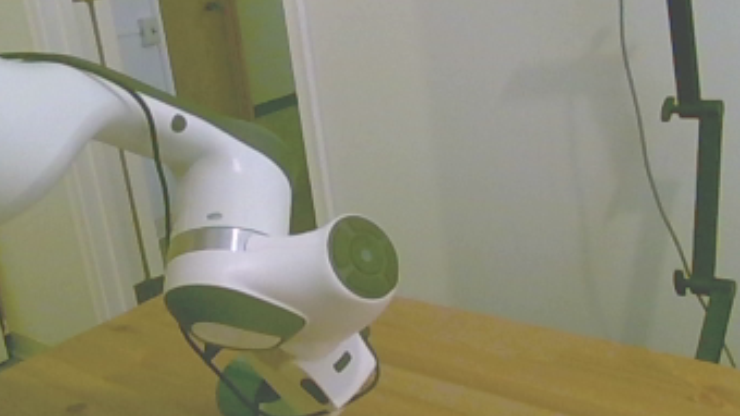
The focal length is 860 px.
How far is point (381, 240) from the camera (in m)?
0.67
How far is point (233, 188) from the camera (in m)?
0.67
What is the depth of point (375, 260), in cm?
65.8
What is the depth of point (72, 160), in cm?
54.5
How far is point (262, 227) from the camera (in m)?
0.67
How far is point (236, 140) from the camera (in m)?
0.69
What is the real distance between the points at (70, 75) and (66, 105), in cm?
3.2
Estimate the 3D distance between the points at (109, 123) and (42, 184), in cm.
9.0
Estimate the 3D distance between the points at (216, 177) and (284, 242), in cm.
7.9
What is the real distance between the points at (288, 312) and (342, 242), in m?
0.07
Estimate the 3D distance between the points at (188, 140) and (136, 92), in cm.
6.1
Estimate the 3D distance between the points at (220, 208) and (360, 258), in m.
0.11
